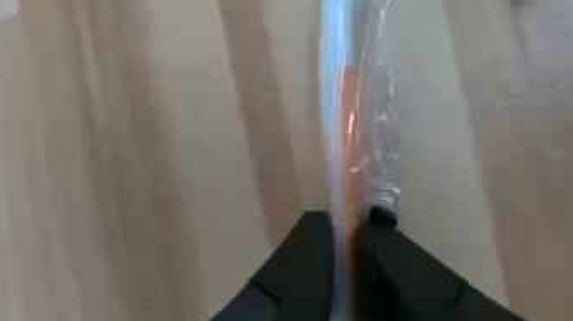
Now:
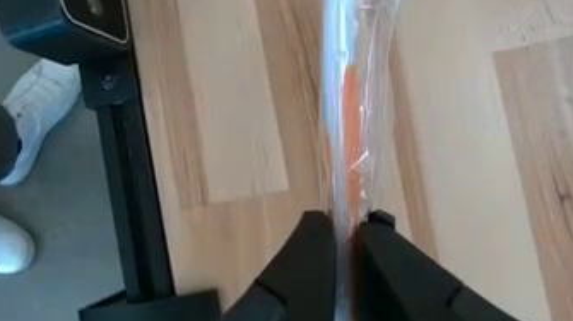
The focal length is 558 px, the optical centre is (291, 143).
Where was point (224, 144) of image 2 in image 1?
out of view
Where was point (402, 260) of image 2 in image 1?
on the gripper
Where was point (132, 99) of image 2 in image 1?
out of view
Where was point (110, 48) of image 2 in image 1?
out of view
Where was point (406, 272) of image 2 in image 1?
on the gripper
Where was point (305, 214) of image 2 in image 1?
on the gripper
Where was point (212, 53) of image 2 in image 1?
out of view
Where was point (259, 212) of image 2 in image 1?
out of view
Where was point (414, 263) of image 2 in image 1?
on the gripper
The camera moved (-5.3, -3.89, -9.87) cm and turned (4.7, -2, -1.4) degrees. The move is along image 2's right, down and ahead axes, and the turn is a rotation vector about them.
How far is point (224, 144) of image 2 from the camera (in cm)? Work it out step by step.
Same point in image 1: out of view, so can't triangulate
Estimated depth ~ 22.6 cm
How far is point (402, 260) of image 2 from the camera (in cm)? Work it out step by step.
Same point in image 1: it moves with the camera, so can't triangulate
Estimated depth ~ 8.3 cm
